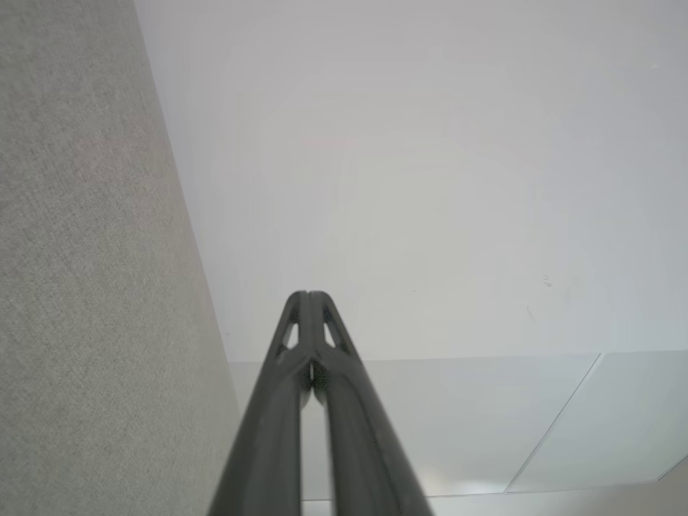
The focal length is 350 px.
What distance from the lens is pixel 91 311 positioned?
18.9 centimetres

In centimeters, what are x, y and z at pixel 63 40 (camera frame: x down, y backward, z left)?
(-12.0, -16.9, 15.4)

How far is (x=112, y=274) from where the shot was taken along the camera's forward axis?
208mm

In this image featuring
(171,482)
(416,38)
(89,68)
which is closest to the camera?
(89,68)

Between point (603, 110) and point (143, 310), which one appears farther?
point (603, 110)

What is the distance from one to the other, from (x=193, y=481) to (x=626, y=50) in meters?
0.687

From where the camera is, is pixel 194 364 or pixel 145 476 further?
pixel 194 364

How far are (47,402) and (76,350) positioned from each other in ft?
0.093

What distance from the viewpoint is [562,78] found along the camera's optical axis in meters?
0.440

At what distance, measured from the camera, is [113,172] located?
0.697 feet

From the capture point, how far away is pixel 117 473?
0.699ft

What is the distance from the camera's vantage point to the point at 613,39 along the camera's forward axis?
423 mm

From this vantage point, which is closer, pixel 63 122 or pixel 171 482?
pixel 63 122

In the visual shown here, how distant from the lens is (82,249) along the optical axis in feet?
0.597

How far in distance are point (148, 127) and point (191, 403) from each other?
0.263 metres

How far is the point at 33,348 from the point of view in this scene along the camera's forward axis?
149 mm

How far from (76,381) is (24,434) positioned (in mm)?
36

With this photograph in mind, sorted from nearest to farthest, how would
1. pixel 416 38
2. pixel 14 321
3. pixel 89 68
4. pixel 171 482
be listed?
pixel 14 321
pixel 89 68
pixel 171 482
pixel 416 38

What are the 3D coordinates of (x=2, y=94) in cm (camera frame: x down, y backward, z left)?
(-7.1, -13.1, 14.9)

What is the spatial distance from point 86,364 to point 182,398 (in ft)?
0.480

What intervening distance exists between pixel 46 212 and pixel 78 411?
11.0 centimetres

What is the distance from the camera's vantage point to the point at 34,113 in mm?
149

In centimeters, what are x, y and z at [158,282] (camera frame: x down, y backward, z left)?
(2.0, -27.2, 15.1)
